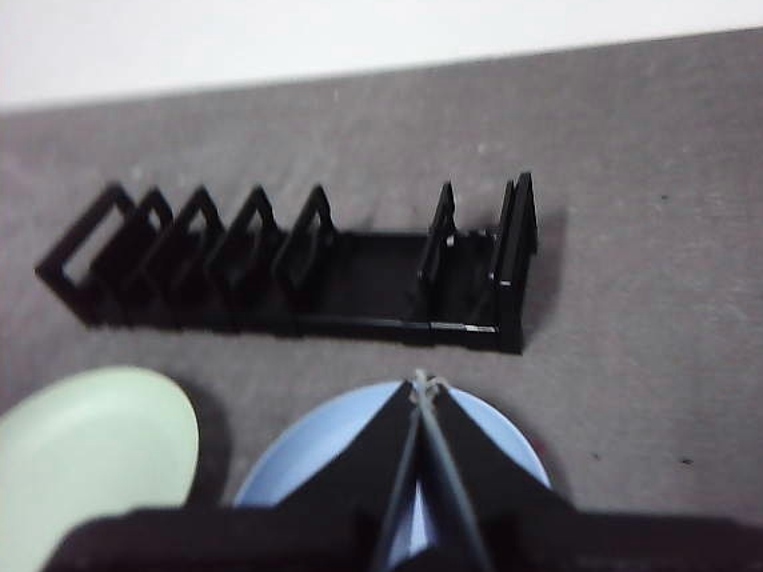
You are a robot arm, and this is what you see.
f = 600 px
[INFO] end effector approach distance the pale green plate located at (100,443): 27 centimetres
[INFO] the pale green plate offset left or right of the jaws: 25 centimetres to the left
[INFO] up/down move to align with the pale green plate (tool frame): 21 centimetres down
